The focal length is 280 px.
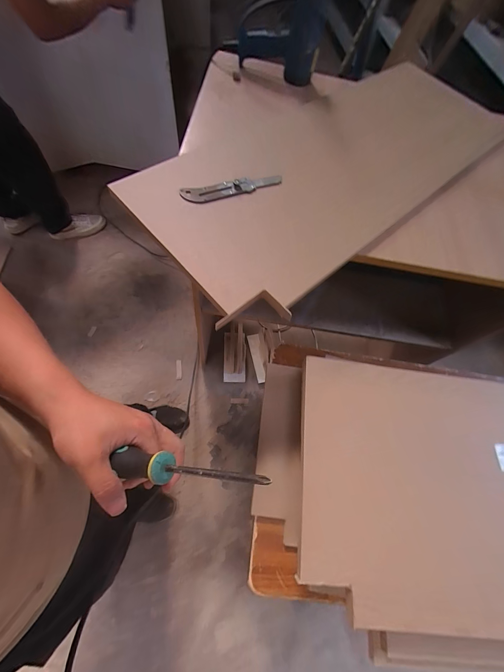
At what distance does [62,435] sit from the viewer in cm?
24.8

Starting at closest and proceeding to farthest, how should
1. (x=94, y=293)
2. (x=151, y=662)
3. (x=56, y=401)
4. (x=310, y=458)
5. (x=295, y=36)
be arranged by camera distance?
(x=56, y=401), (x=310, y=458), (x=295, y=36), (x=151, y=662), (x=94, y=293)

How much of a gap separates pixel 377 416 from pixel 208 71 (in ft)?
2.87

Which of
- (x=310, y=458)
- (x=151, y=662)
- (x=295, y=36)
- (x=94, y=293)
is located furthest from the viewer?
(x=94, y=293)

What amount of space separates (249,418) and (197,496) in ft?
1.15

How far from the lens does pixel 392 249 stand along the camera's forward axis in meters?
0.53

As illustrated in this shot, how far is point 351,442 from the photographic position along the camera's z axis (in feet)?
1.57

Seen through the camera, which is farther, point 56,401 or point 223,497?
point 223,497

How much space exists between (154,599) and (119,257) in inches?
55.78

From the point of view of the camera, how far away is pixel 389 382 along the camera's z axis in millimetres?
500

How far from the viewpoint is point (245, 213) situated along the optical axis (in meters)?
0.54

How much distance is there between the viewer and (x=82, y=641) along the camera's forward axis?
80.8 cm

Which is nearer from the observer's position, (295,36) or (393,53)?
(295,36)

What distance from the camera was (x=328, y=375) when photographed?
49.0 centimetres

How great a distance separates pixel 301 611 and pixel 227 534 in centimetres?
33.0

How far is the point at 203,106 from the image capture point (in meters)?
0.55

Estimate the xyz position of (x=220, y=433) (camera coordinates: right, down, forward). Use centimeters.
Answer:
(-13.0, 40.1, 115.9)

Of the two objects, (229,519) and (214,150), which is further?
(229,519)

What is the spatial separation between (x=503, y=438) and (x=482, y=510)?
0.412 ft

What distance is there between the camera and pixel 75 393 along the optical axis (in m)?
0.28

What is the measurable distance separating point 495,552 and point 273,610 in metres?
0.85

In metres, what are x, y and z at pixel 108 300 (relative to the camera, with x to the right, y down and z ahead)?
(-0.705, -0.173, 1.377)

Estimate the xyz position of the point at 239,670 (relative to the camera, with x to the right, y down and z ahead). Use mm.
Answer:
(-38, 1038, 871)
